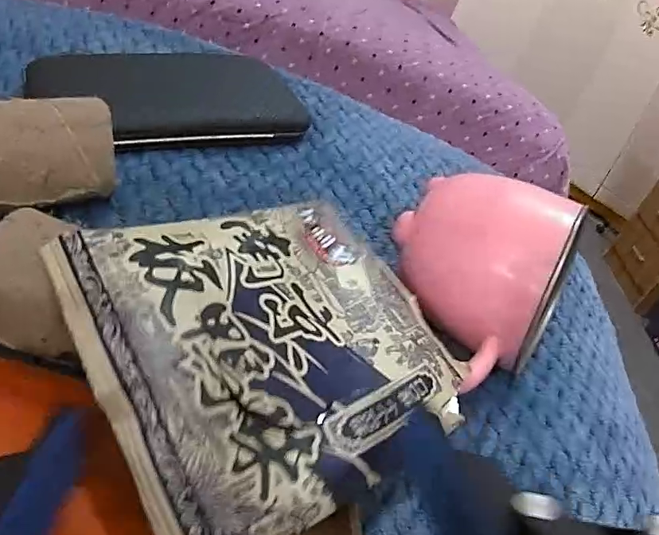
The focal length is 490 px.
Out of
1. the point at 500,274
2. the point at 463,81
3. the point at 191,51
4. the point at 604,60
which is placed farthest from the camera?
the point at 604,60

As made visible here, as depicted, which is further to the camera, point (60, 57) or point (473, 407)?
point (60, 57)

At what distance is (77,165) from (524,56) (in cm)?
236.4

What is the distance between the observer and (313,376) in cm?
13.5

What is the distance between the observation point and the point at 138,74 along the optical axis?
0.784 feet

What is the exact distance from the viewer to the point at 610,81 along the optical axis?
2.079 m

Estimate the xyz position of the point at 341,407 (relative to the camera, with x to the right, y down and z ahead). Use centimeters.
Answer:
(0.4, 3.9, 13.3)

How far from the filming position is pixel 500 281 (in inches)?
6.92

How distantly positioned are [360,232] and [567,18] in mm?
2333

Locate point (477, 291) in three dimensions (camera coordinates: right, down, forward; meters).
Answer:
(0.057, 0.009, 0.181)

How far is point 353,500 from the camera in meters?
0.118

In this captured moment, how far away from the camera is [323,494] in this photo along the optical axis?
0.375 ft

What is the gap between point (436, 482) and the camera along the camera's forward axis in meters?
0.090

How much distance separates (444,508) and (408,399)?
60 mm

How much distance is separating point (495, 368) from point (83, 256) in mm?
166

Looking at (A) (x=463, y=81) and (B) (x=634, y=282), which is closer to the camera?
(A) (x=463, y=81)

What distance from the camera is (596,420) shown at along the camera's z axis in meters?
0.202

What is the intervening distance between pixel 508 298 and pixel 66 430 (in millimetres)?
150

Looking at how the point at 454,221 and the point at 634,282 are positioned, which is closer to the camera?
the point at 454,221

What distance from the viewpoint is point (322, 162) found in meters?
0.272

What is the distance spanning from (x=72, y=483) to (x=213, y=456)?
34 mm

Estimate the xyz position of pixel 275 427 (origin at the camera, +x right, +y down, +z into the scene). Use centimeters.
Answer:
(-1.3, 4.0, 11.9)

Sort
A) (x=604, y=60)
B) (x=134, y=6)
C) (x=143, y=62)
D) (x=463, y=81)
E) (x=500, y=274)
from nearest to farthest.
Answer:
(x=500, y=274) → (x=143, y=62) → (x=134, y=6) → (x=463, y=81) → (x=604, y=60)
